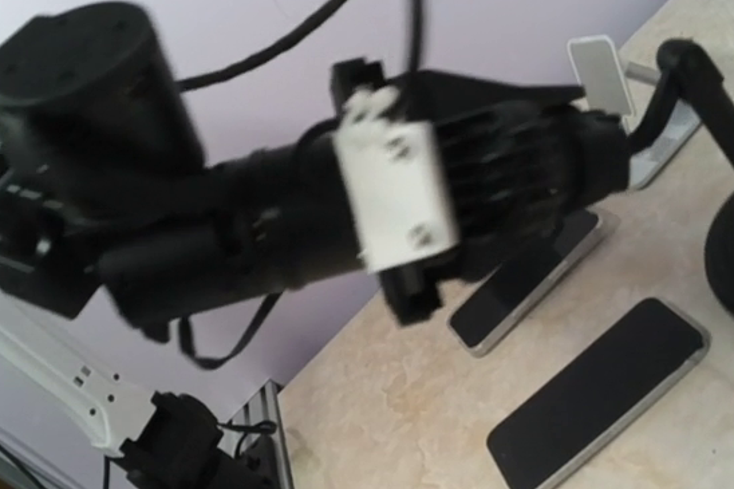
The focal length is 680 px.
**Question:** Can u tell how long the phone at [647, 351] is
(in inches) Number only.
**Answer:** 5.7

